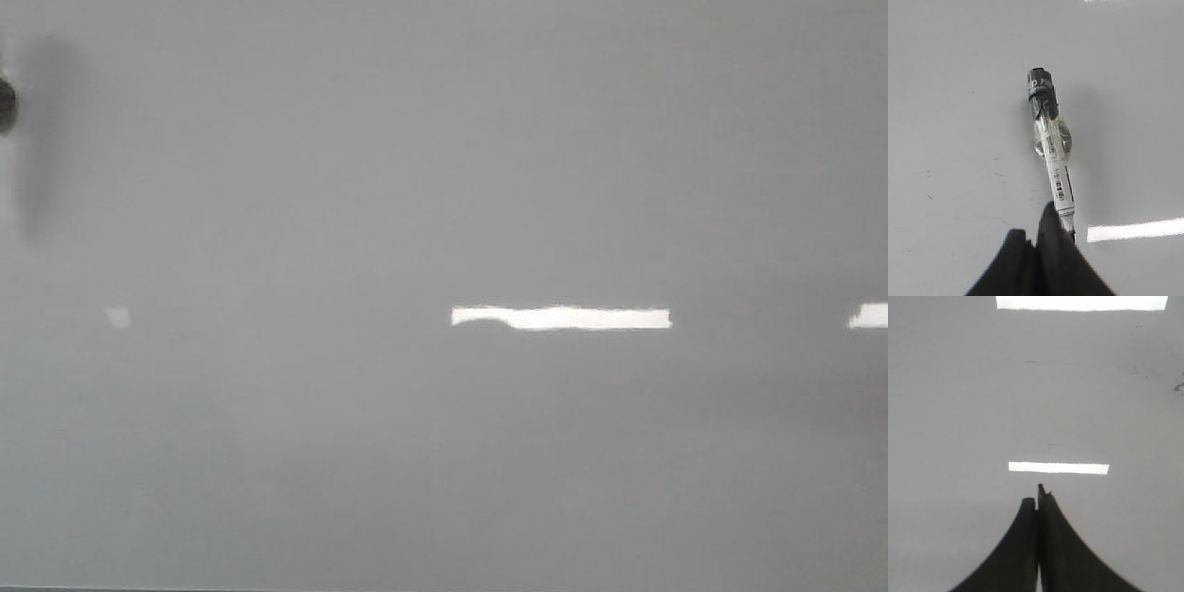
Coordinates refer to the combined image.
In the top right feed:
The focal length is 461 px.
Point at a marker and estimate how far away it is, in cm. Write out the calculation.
Location: (1058, 163)
Endpoints: (1040, 155), (1070, 152)
Size in the image = √((1070 − 1040)² + (155 − 152)²) = 30 px
Physical size ≈ 2.4 cm
Distance from the camera = focal length × physical size / size in the image = 461 × 2.4 / 30 = 36.9 cm
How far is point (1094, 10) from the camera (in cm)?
40.2
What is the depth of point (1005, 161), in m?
0.372
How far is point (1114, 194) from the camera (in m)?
0.365
